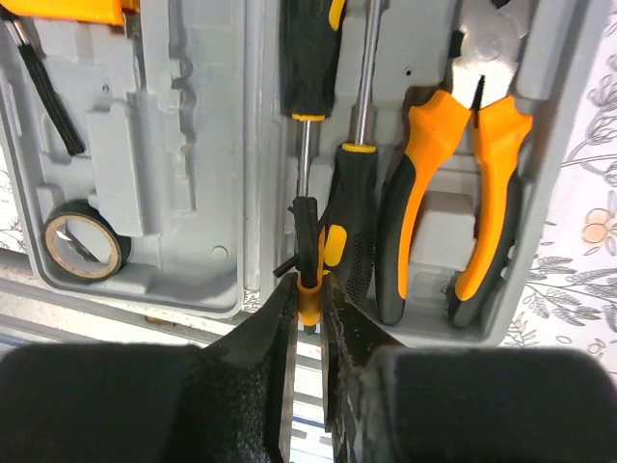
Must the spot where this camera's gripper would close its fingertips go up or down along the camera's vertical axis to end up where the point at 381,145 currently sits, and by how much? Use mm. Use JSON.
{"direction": "up", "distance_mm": 58}

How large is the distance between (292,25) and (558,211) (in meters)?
0.145

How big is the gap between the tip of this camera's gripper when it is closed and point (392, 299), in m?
0.050

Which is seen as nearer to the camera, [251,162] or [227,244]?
[251,162]

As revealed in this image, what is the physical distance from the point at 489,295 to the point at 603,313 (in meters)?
0.070

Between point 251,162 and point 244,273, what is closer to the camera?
point 251,162

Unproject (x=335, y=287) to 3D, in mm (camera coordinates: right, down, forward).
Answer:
(8, 17, 124)

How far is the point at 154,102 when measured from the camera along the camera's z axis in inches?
6.73

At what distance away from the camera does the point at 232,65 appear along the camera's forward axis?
0.168m

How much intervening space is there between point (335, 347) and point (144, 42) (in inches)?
5.90

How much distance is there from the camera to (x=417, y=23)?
0.140 meters

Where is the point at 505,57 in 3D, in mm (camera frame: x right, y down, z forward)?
(71, -66, 137)

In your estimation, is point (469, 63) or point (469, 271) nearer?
point (469, 63)

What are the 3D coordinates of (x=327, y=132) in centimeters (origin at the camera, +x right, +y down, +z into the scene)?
(0.7, -4.5, 16.3)

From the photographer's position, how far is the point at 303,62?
0.147 metres

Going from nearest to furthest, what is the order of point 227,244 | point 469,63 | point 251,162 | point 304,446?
point 469,63 < point 251,162 < point 227,244 < point 304,446

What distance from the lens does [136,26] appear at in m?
0.159

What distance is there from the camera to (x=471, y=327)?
184 mm

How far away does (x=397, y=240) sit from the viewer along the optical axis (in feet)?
0.546

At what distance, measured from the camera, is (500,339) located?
0.590ft

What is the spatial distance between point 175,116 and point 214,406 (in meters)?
0.162

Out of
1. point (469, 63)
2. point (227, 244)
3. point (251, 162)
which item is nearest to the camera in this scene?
point (469, 63)

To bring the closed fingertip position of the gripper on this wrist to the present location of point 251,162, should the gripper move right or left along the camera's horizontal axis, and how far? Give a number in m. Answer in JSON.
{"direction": "left", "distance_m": 0.026}

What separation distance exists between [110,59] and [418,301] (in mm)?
184

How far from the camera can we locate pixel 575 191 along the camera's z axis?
172mm

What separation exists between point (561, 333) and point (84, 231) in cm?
25.9

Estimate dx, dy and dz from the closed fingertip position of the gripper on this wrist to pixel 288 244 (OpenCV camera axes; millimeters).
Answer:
(-11, -14, 40)
